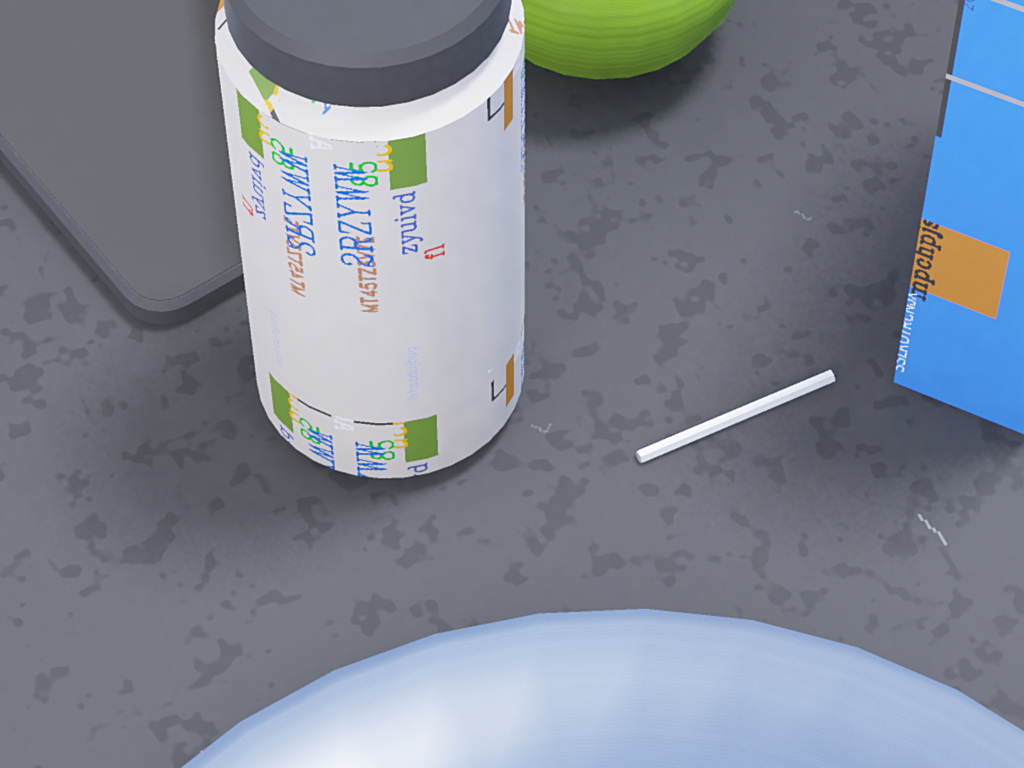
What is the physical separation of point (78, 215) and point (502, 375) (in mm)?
116

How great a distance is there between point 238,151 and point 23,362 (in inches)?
4.54

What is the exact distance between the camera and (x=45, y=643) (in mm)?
642

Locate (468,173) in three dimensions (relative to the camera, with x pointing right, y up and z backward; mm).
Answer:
(-8, 41, -586)

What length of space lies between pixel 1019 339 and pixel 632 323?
0.09 m

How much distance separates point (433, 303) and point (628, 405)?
81mm

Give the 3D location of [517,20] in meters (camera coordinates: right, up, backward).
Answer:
(0.001, 0.070, -0.584)

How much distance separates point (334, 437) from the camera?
651 millimetres

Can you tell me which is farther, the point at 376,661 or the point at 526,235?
the point at 526,235

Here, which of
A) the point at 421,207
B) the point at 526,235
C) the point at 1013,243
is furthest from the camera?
the point at 526,235

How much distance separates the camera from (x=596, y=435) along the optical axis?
0.67m

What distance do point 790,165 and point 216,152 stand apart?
137 mm

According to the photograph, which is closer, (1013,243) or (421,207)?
(421,207)

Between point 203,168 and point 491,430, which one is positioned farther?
point 203,168

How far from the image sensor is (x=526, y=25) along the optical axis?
702mm

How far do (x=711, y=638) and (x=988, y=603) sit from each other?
67mm

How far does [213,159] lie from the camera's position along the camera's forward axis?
710 mm

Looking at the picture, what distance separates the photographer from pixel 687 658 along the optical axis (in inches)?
24.39

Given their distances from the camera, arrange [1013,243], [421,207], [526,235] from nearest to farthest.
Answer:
[421,207] < [1013,243] < [526,235]

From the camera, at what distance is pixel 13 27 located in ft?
2.41

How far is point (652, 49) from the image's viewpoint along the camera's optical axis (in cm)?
70.4

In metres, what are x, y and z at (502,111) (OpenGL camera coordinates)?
(-0.002, 0.053, -0.583)

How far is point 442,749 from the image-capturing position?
2.007 ft
